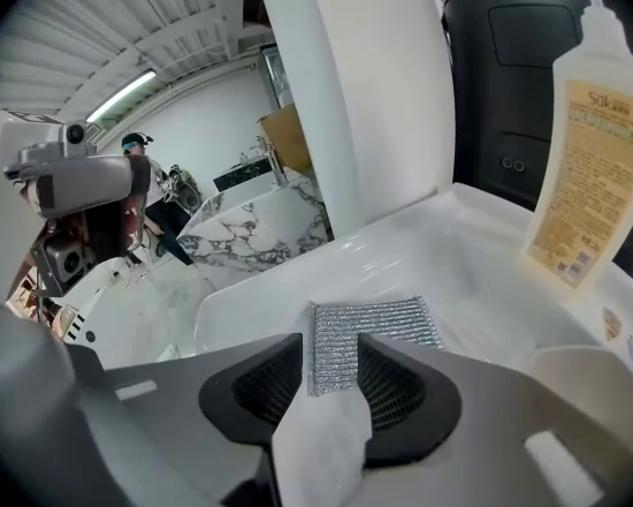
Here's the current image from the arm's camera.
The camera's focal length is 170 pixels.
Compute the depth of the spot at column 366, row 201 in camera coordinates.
Close to 26.3 centimeters.

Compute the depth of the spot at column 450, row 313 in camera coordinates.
Close to 17.5 centimeters.

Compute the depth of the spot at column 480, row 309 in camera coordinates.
Close to 16.4 centimeters.

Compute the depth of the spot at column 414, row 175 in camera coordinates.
Close to 26.6 centimeters.

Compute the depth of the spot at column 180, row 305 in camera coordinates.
Close to 141.5 centimeters.

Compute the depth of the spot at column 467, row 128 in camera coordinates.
Close to 24.7 centimeters.

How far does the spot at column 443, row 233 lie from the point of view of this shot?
21.0 centimeters, roughly.

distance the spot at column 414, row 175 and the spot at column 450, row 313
Approximately 23.5 centimeters.

